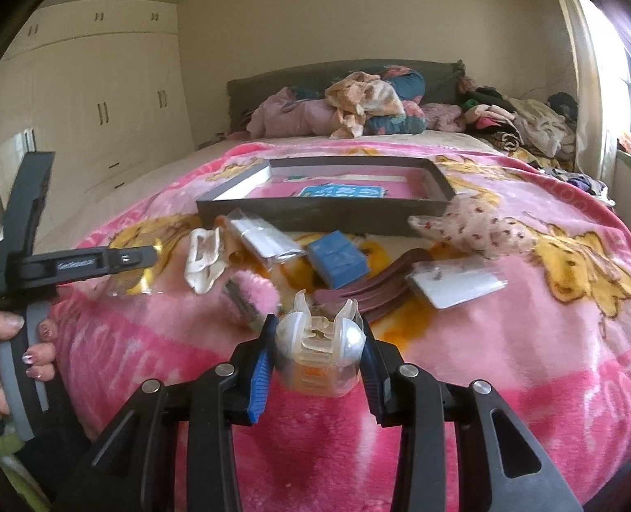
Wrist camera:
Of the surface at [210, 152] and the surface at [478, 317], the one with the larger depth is the surface at [210, 152].
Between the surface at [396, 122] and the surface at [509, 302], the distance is 122.0 cm.
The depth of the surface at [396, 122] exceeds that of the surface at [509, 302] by 95.5 cm.
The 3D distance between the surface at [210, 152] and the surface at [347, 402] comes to 157.9 cm.
